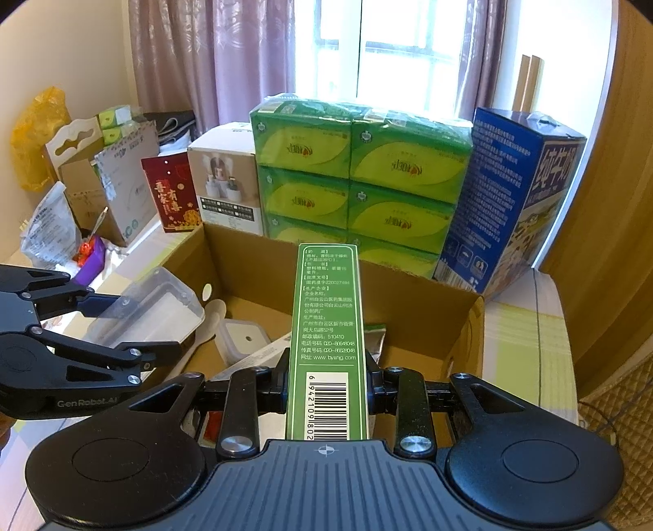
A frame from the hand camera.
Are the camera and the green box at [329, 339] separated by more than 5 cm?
yes
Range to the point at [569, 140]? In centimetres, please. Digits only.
26.2
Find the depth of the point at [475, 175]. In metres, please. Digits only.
0.320
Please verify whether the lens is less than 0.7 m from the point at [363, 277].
yes
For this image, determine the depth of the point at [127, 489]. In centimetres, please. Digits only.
3.7
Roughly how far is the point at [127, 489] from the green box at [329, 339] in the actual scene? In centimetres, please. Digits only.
8.6
